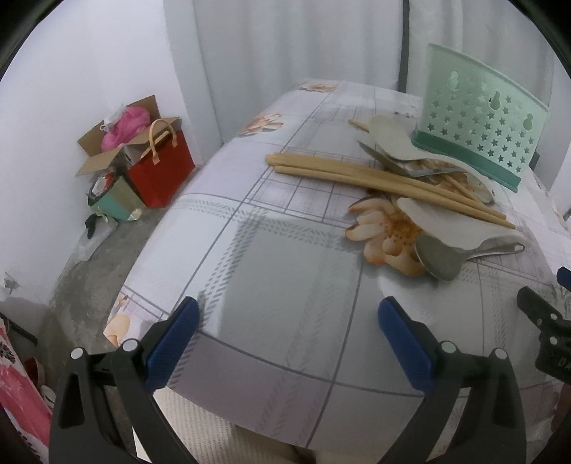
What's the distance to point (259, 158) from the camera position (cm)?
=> about 21.0 cm
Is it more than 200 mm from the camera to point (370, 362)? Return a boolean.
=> false
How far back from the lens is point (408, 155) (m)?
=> about 0.196 m
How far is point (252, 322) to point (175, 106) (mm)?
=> about 1108 mm
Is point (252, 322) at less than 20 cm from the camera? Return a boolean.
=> true
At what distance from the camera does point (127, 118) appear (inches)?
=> about 27.9 in
